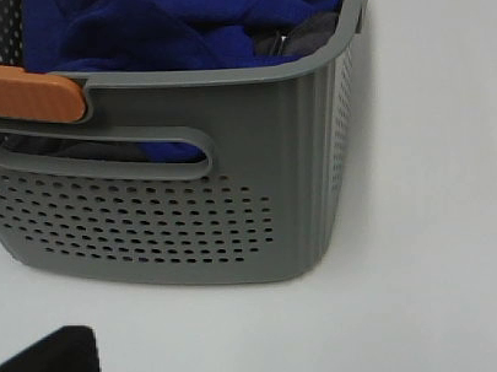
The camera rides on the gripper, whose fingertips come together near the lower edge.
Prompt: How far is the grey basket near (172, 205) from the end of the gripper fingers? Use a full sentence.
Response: The Euclidean distance from the gripper fingertips to the grey basket near (172, 205) is 24.6 cm.

